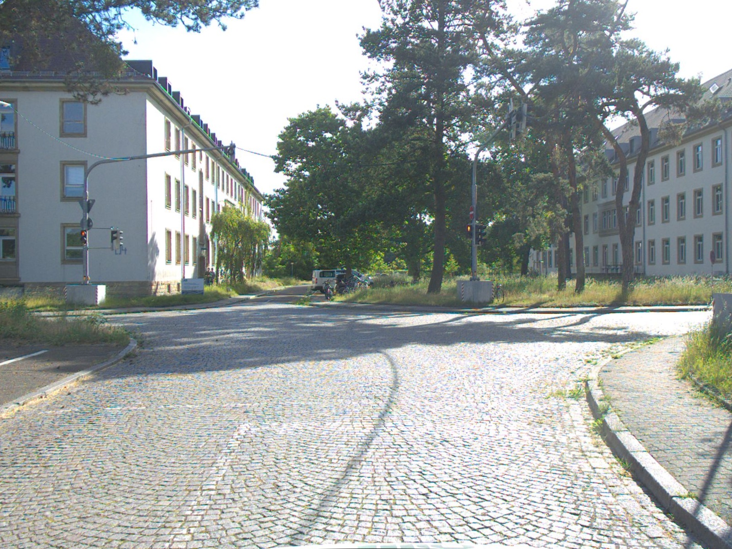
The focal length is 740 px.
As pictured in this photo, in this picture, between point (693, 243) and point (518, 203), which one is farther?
point (693, 243)

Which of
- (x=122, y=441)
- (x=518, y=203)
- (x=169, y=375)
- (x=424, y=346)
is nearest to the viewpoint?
(x=122, y=441)

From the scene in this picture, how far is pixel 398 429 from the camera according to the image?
7.23m

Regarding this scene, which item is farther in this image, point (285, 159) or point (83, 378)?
point (285, 159)

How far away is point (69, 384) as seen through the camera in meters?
11.0

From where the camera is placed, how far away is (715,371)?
30.1 feet

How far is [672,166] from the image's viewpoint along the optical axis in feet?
208

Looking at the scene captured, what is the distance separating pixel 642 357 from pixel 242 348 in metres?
7.80

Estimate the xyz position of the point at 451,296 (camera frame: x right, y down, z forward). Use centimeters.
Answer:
(457, 111, 3935)

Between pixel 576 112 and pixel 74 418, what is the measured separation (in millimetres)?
26517

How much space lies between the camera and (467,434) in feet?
23.7

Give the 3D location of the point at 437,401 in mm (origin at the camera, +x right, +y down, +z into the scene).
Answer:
(870, 1479, 9030)

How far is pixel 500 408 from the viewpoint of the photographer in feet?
27.8

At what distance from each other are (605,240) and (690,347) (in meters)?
71.4

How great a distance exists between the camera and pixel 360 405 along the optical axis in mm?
8663

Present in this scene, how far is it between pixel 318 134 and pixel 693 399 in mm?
45336

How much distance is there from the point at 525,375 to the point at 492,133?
22744 mm

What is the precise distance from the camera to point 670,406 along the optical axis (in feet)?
26.3

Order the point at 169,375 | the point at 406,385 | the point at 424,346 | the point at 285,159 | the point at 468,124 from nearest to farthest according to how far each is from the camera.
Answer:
the point at 406,385, the point at 169,375, the point at 424,346, the point at 468,124, the point at 285,159

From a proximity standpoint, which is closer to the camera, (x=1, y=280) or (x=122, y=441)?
(x=122, y=441)

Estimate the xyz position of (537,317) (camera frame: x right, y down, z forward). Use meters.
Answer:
(5.69, 1.37, 24.48)

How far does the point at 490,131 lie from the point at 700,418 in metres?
26.4

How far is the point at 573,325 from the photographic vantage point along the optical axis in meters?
21.5
